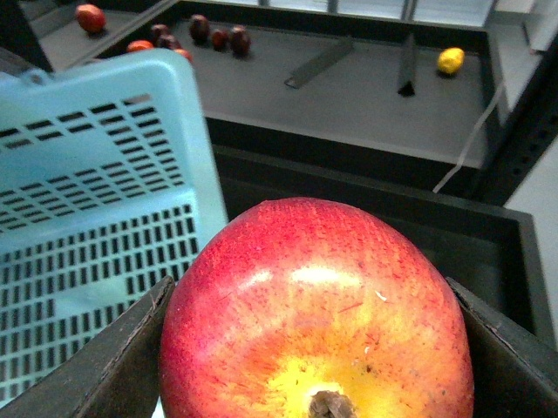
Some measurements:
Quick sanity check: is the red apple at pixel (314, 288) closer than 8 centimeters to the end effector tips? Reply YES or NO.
YES
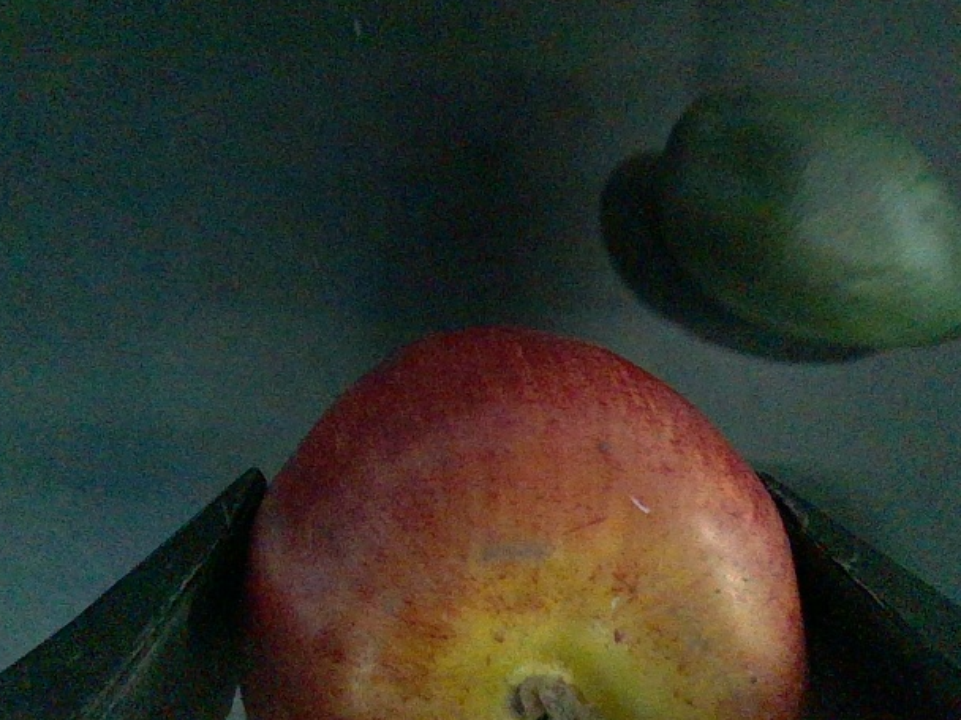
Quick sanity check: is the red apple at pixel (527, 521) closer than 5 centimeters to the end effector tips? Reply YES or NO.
YES
